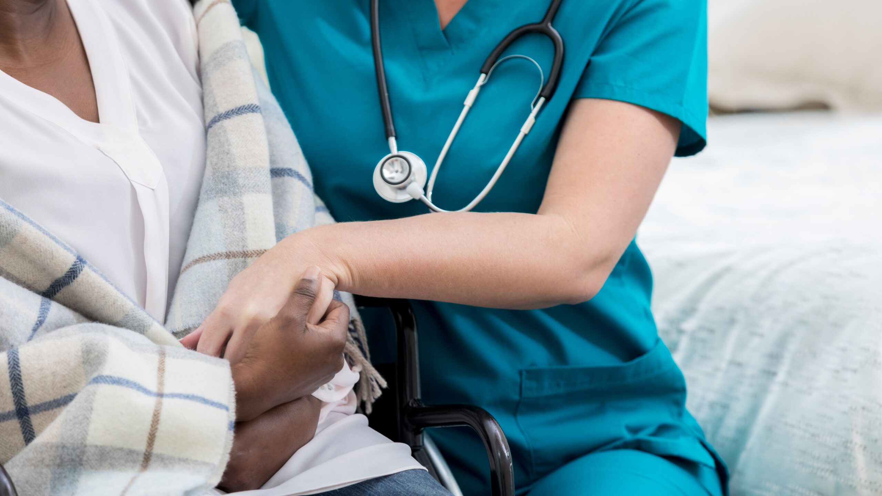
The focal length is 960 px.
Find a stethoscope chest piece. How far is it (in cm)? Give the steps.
Pixel: (399, 176)
Endpoints: (377, 192), (421, 160)
Size in pixels = sqrt((421 - 377)**2 + (192 - 160)**2) = 54 px
True size ~ 4.6 cm
Depth = focal length * true size / size in pixels = 960 * 4.6 / 54 = 81.8 cm
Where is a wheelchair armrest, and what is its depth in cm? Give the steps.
Pixel: (438, 414)
Endpoints: (357, 296), (511, 495)
Size in pixels = sqrt((511 - 357)**2 + (495 - 296)**2) = 252 px
True size ~ 20.8 cm
Depth = focal length * true size / size in pixels = 960 * 20.8 / 252 = 79.2 cm
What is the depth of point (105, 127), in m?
0.724
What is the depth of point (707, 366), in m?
1.070
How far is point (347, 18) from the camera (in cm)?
89.0
